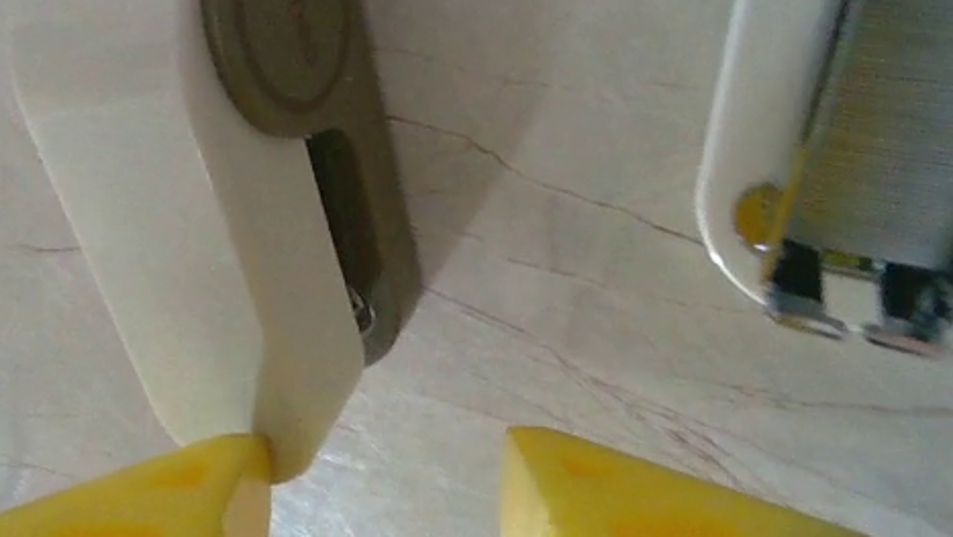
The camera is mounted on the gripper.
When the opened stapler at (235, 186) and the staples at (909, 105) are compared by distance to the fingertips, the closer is the opened stapler.
